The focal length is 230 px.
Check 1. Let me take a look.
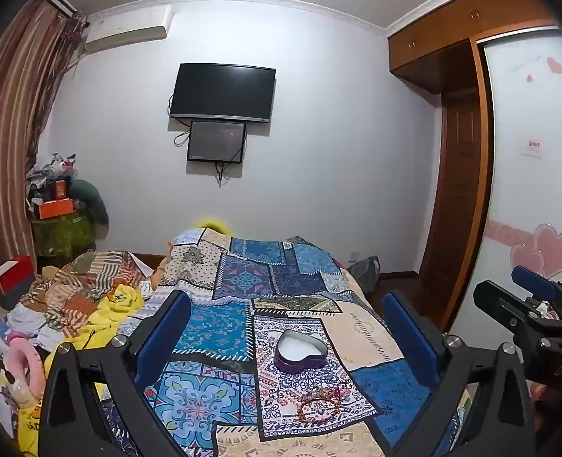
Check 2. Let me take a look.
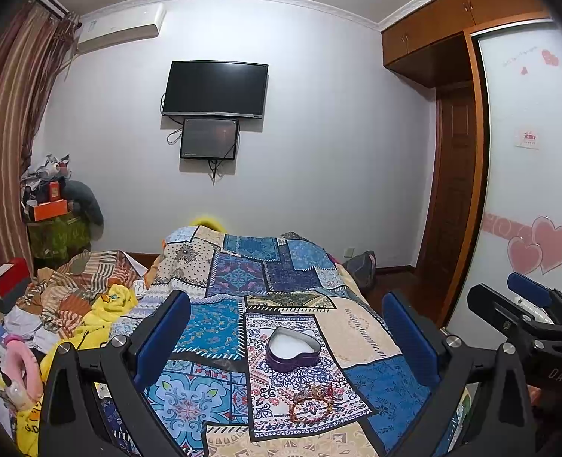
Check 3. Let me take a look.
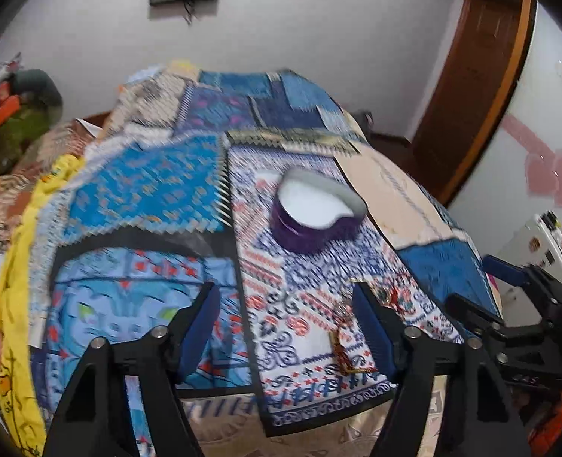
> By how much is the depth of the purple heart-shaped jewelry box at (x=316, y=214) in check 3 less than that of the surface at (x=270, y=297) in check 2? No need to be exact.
42 cm
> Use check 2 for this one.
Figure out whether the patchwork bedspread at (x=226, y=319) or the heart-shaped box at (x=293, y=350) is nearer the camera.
The heart-shaped box
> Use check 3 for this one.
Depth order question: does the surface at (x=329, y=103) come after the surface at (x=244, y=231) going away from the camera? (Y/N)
Y
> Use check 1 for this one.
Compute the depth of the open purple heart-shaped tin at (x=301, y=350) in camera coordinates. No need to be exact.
~40 cm
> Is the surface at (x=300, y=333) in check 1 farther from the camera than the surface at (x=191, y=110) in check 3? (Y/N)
N
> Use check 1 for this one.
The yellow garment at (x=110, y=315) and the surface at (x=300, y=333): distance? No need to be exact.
~55 cm
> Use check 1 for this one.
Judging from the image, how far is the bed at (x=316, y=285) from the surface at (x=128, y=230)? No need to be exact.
~153 cm
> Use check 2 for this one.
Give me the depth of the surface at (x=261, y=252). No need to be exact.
~103 cm
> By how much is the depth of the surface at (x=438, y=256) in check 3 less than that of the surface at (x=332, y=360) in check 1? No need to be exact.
16 cm
